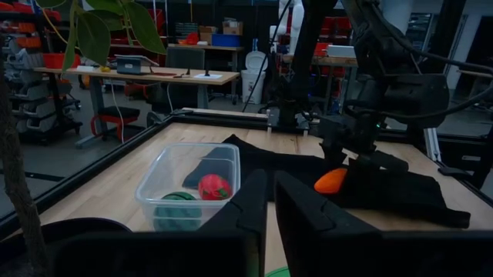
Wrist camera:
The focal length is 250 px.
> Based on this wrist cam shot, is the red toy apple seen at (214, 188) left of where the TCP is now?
yes
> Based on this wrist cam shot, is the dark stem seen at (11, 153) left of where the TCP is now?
yes
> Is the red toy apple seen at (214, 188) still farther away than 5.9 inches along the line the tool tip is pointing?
yes
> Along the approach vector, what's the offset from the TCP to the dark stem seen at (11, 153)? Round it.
3 centimeters along the approach axis.
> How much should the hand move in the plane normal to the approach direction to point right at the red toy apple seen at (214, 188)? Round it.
It's 6 centimeters to the left and 15 centimeters down.
